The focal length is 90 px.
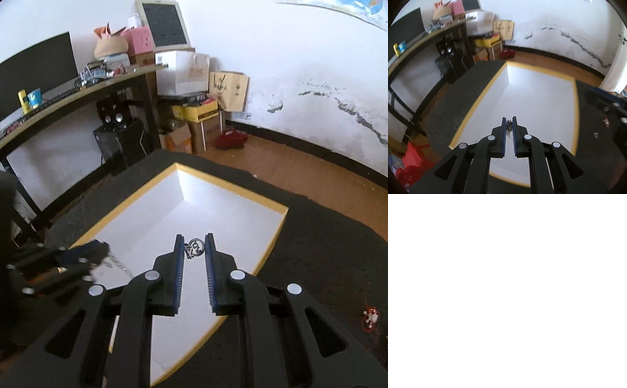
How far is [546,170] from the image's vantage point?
0.04 meters

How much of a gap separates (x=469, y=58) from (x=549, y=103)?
2.904 feet

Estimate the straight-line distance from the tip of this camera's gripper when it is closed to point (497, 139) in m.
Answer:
0.05

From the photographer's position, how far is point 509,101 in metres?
0.33

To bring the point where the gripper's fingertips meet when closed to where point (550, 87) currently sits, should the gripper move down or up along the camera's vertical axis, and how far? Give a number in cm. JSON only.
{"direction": "up", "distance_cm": 6.9}

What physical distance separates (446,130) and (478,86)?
23.6cm

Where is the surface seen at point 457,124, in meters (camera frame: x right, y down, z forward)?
(-0.179, 0.101, 0.282)

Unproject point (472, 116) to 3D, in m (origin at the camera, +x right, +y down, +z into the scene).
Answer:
(-0.082, 0.047, 0.202)

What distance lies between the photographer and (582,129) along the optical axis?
0.770ft

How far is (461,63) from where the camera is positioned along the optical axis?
2.942 ft

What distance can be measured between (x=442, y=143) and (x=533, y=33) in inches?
64.89

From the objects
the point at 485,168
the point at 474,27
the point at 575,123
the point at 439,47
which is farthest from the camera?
the point at 474,27

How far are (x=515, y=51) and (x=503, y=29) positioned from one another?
1.645ft

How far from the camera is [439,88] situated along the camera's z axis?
1.05m

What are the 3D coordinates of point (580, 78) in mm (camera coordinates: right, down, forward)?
(1111, -282, 1048)

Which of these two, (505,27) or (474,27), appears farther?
(505,27)

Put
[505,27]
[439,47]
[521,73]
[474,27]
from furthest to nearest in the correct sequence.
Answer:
[505,27]
[474,27]
[439,47]
[521,73]

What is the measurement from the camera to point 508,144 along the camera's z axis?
23.9 centimetres

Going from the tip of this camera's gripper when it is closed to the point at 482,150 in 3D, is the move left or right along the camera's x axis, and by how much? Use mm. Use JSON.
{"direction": "left", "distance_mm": 20}

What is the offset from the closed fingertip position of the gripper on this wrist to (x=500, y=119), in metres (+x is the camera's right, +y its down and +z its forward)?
(-0.025, 0.038, 0.159)

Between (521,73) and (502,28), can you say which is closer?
(521,73)

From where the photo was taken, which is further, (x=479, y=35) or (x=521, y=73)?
(x=479, y=35)

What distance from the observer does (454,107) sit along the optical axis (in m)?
0.33

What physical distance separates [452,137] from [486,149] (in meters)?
0.27

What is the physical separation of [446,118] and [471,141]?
0.553 feet

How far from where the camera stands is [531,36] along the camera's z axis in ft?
4.01

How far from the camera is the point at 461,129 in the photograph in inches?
6.63
